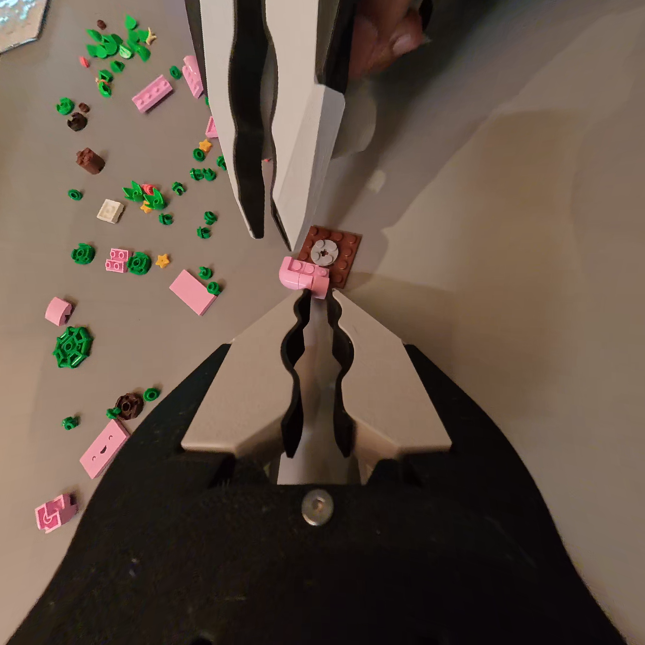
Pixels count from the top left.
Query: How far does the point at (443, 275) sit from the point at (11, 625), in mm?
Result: 314 mm
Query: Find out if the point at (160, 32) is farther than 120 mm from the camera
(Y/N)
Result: Y
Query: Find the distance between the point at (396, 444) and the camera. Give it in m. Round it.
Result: The camera is 0.06 m from the point at (396, 444).
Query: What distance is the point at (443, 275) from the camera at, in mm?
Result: Looks like 143 mm.
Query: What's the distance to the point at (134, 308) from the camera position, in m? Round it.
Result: 0.18 m.
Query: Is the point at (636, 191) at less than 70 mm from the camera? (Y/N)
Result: N
